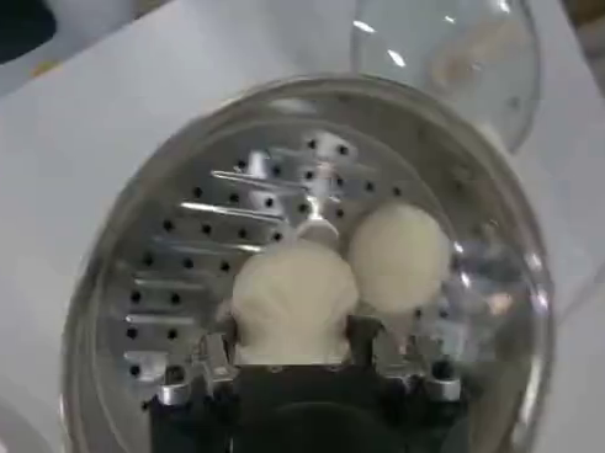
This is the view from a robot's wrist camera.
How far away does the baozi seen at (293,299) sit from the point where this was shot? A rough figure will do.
About 19 cm from the camera.
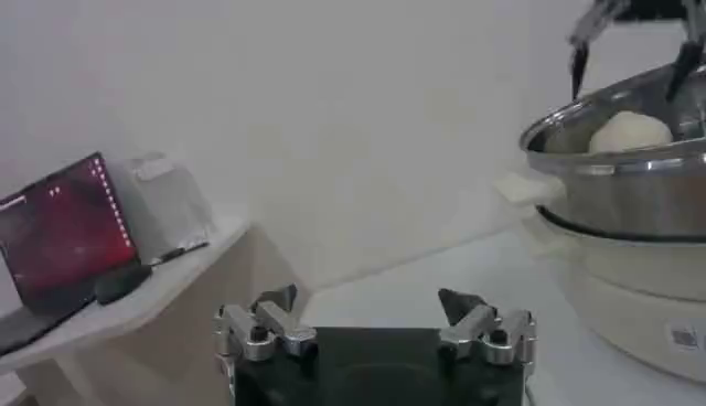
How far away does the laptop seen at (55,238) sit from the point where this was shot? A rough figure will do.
About 80 cm from the camera.
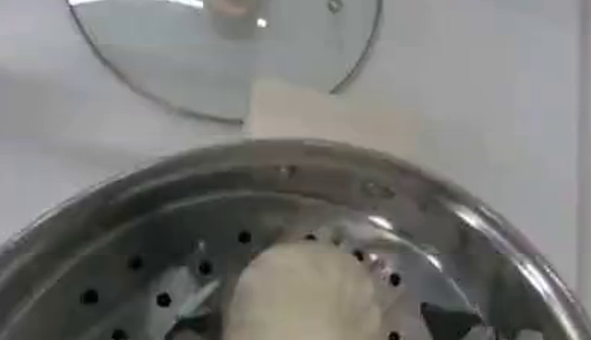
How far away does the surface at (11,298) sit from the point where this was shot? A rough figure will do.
About 19 cm from the camera.
